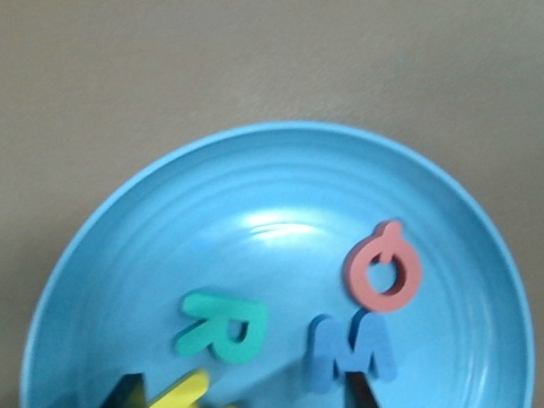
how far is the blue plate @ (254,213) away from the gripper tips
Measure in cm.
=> 6.8 centimeters
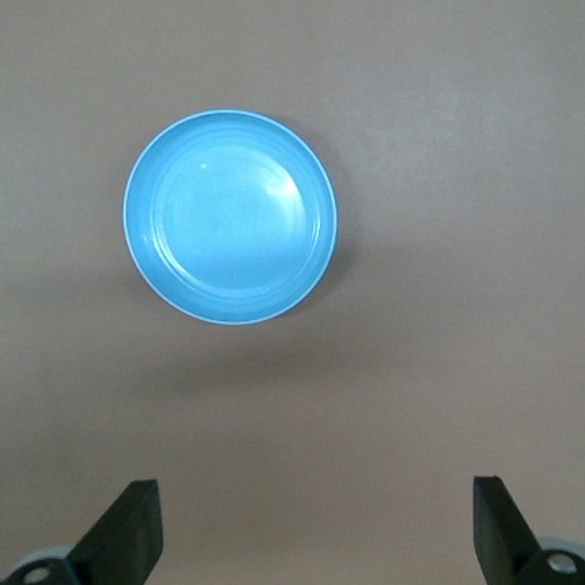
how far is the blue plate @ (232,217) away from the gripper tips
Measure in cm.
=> 38.3 centimeters
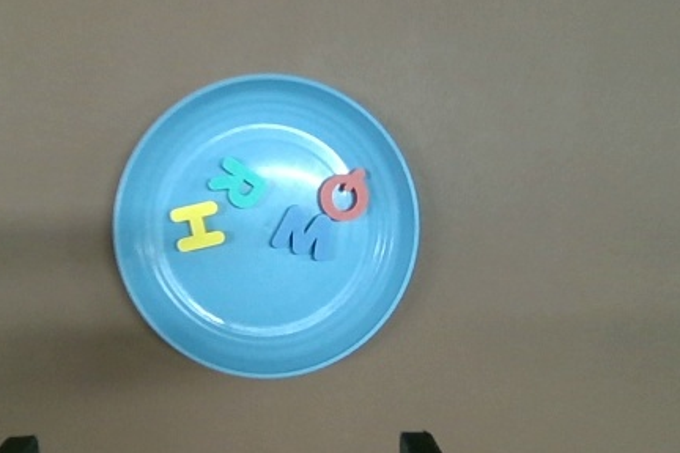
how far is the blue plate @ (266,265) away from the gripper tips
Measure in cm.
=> 25.6 centimeters
